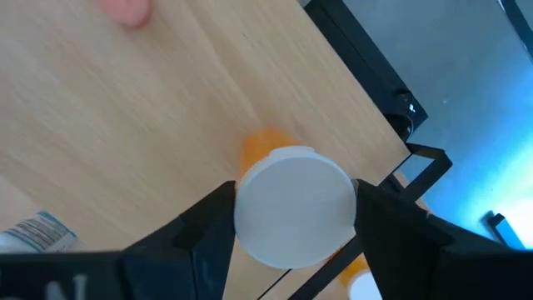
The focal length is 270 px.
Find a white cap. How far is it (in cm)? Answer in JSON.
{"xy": [295, 205], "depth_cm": 9.5}
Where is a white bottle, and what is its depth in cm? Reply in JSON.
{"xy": [39, 234], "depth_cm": 26.3}
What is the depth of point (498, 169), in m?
0.858
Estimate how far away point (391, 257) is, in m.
0.076
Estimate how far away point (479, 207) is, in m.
0.866
